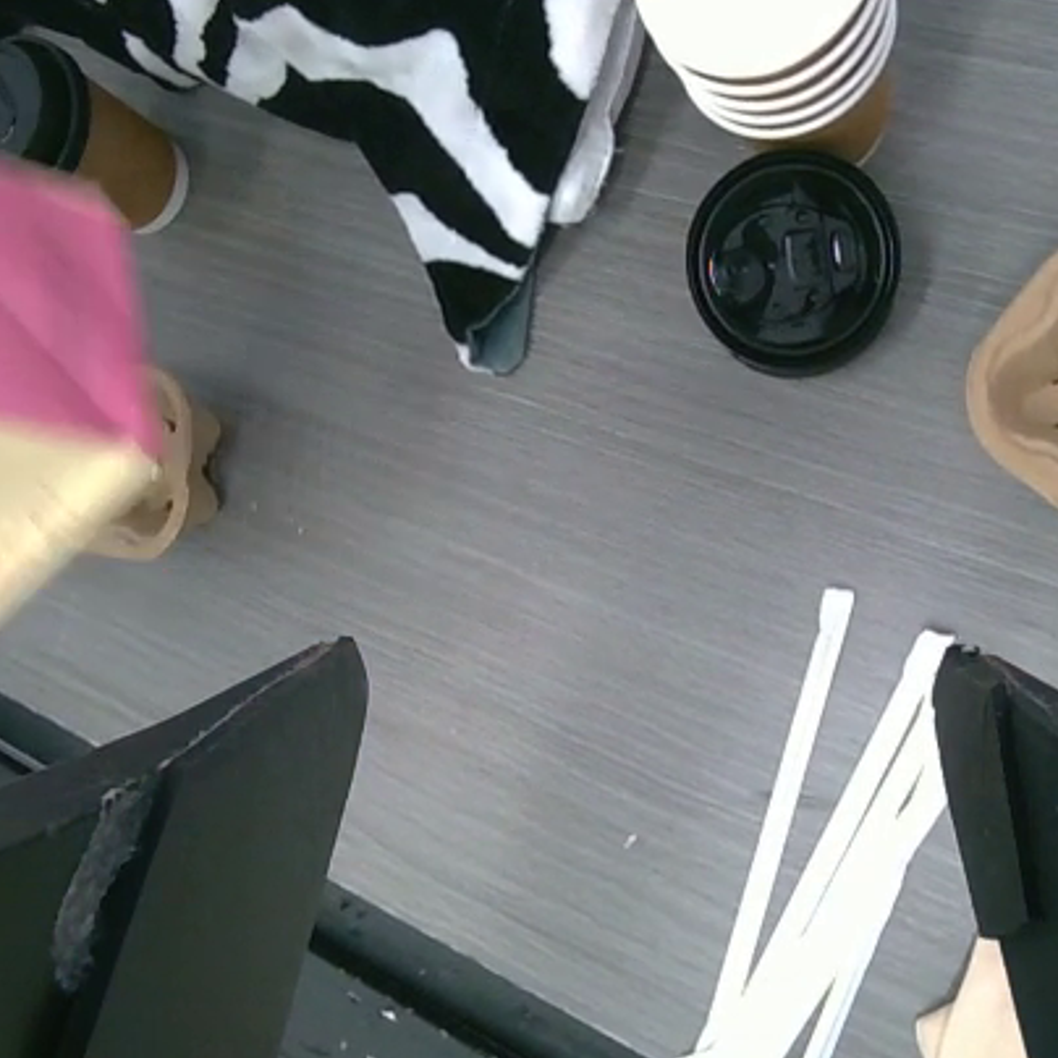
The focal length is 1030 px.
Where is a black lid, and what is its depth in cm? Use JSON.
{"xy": [797, 231], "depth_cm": 44.0}
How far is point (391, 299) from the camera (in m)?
0.559
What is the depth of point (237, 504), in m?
0.586
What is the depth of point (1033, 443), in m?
0.400
